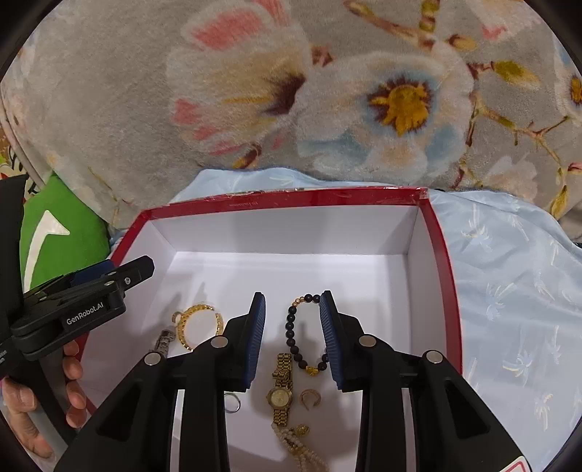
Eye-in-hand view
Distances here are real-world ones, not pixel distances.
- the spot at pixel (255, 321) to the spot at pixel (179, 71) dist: 24.3 cm
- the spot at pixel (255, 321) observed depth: 9.4 cm
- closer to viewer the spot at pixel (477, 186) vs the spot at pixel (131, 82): the spot at pixel (131, 82)
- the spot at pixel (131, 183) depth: 29.9 cm
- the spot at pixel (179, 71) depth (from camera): 16.0 cm
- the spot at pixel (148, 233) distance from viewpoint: 26.1 cm
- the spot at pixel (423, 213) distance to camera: 15.4 cm
